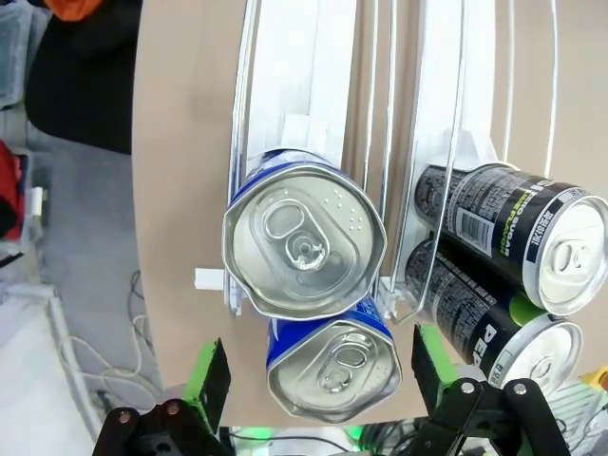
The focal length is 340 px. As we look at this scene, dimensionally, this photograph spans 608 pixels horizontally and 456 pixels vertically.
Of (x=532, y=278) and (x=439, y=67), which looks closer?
(x=532, y=278)

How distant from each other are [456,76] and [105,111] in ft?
2.393

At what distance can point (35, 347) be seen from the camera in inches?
41.66

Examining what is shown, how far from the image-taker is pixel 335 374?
12.3 cm

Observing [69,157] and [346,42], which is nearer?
[346,42]

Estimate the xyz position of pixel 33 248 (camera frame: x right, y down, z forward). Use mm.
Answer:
(-1163, 11, 1111)

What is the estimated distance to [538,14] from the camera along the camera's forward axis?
0.208m

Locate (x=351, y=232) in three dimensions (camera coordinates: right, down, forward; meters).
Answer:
(0.012, -0.004, 0.104)

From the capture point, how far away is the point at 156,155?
224 mm

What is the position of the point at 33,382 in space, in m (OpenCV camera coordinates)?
(-1.141, 0.561, 1.001)

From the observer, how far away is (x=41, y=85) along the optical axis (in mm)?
581

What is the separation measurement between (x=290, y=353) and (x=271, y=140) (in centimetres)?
15.6

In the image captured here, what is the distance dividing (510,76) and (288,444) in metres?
0.531

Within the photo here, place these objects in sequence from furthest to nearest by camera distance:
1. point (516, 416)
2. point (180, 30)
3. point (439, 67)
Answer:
point (439, 67)
point (180, 30)
point (516, 416)

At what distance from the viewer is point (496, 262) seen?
14.4 centimetres

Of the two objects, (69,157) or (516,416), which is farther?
(69,157)

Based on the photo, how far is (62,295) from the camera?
1.189 m

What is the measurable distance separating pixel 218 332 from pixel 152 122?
0.572 ft

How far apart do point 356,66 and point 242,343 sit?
0.234 m

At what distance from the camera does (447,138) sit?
23.6 cm

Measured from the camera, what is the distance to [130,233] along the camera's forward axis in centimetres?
114.0

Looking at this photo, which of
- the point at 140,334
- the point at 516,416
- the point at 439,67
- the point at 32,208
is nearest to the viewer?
the point at 516,416

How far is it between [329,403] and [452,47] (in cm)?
25.1
